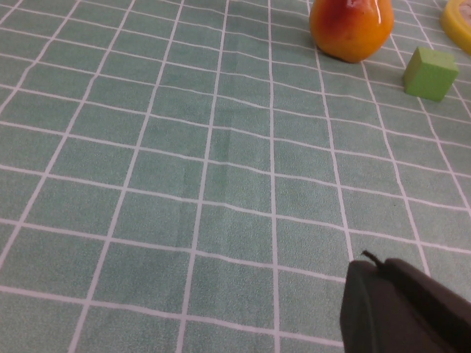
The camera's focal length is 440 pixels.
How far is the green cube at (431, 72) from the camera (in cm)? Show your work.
True size: about 4.5 cm
Endpoints: (424, 98), (437, 50)
Size in the image = sqrt((437 - 424)^2 + (98 - 50)^2) = 50 px
Distance = focal length * true size / size in the image = 440 * 4.5 / 50 = 39.6 cm
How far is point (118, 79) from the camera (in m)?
0.344
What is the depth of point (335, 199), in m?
0.295
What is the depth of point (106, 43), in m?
0.378
